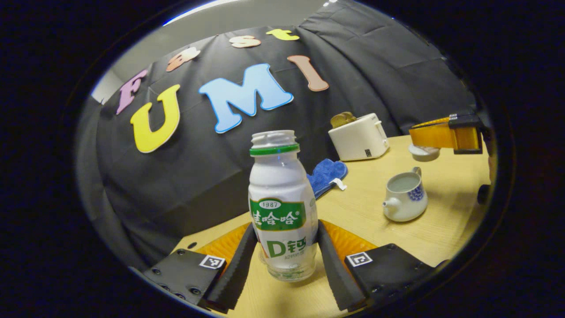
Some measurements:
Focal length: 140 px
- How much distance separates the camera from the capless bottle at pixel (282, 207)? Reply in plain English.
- From the lens, the capless bottle at pixel (282, 207) is about 87 millimeters away.
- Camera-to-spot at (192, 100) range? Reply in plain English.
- The camera's distance to the spot at (192, 100) comes out to 431 millimeters.
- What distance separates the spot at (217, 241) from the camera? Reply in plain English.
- The camera sees the spot at (217, 241) at a depth of 87 millimeters.
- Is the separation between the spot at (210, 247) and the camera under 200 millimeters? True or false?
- true
